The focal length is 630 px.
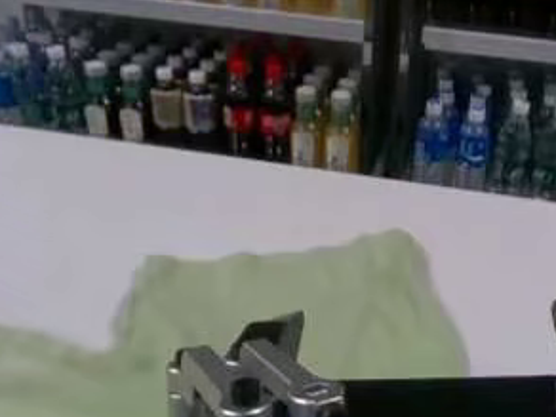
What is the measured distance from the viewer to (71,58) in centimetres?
139.2

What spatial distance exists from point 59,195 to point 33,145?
0.269ft

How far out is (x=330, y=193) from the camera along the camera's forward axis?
18.13 inches

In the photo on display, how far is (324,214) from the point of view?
436 millimetres

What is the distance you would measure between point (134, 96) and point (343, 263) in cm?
106.2

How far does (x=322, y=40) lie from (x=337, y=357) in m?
1.15

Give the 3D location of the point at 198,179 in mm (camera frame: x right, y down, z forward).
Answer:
(-54, -21, 480)

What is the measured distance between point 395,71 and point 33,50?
765mm

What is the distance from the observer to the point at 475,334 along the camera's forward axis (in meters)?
0.33

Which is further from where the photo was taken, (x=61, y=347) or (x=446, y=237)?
(x=446, y=237)

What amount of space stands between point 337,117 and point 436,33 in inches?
10.54

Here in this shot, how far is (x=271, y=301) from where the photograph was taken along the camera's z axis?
365mm

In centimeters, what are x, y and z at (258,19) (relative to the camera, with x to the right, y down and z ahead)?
(-3.3, -34.7, 118.6)

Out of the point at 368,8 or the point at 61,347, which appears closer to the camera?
the point at 61,347

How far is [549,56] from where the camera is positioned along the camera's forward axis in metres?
1.04

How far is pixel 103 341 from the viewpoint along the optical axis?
34.5 cm

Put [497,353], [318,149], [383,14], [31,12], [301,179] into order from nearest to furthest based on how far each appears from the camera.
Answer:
[497,353], [301,179], [383,14], [318,149], [31,12]

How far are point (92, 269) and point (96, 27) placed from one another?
1.26 meters

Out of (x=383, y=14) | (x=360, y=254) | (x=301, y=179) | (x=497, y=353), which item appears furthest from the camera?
(x=383, y=14)

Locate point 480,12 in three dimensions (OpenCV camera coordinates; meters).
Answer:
(0.365, -0.357, 1.088)

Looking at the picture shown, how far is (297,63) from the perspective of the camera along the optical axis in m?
1.33

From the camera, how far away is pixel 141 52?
1468 mm
